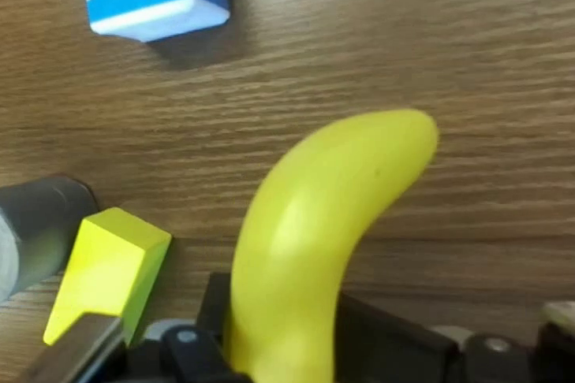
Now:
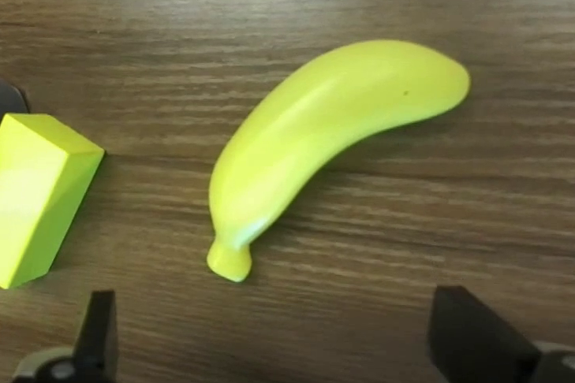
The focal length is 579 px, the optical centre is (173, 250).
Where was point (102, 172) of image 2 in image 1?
[170, 255]
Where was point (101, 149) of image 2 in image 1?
[168, 234]
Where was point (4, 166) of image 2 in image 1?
[87, 265]
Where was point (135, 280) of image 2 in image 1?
hidden
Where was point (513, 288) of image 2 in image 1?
hidden
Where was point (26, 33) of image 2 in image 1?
[88, 136]
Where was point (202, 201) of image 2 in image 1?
hidden
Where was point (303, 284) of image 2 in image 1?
hidden
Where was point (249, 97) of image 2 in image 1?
hidden
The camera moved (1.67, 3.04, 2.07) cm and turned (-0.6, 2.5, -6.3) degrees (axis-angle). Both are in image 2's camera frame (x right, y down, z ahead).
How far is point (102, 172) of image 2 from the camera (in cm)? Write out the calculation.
In image 1: (170, 255)
Lens distortion: small
Without the rotation = (170, 255) rotated by (0.6, -2.5, 6.3) degrees = (145, 247)
Shift in y = 247 - 172 = 75 px
Pixels from centre = 247 - 250 = -3 px
Depth = (focal length * move down - pixels from centre * move ahead) / shift = (579 * 3.04 - (-3) * 2.07) / 75 = (1760.16 - (-6.21)) / 75 = 1766.37 / 75 = 23.6 cm
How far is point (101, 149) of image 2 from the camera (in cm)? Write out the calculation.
In image 1: (168, 234)
Lens distortion: small
Without the rotation = (168, 234) rotated by (0.6, -2.5, 6.3) degrees = (145, 226)
Shift in y = 226 - 149 = 77 px
Pixels from centre = 226 - 250 = -24 px
Depth = (focal length * move down - pixels from centre * move ahead) / shift = (579 * 3.04 - (-24) * 2.07) / 77 = (1760.16 - (-49.68)) / 77 = 1809.84 / 77 = 23.5 cm
